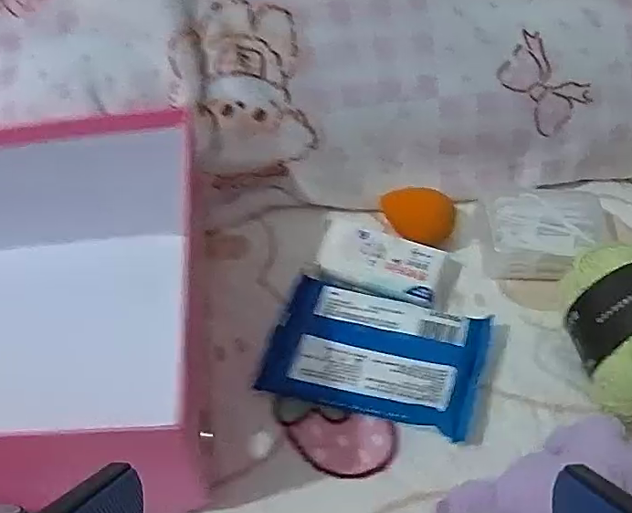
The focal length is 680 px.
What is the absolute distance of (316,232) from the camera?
47.9cm

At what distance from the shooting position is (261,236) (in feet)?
1.568

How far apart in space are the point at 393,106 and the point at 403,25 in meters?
0.057

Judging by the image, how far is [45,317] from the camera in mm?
428

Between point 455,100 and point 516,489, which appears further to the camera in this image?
point 455,100

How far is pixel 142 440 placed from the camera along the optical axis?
0.272m

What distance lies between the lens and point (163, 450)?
28.0cm

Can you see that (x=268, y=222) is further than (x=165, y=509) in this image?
Yes

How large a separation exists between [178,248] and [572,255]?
0.270m

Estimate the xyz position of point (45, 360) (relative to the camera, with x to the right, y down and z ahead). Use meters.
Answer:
(-0.172, 0.063, 0.407)

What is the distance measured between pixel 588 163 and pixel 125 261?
1.156 ft

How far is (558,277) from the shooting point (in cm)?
46.0

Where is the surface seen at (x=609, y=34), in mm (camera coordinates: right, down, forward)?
(213, -168, 454)

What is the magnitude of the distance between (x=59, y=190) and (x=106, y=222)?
43 millimetres

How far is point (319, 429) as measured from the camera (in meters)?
0.387

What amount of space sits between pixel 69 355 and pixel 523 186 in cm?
33.7

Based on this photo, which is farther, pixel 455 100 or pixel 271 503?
pixel 455 100

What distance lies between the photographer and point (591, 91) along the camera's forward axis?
46.4 centimetres

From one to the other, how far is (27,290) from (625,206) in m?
0.451

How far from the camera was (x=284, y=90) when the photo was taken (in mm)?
448

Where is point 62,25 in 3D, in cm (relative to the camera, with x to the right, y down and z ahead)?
(-17.1, -15.9, 42.3)
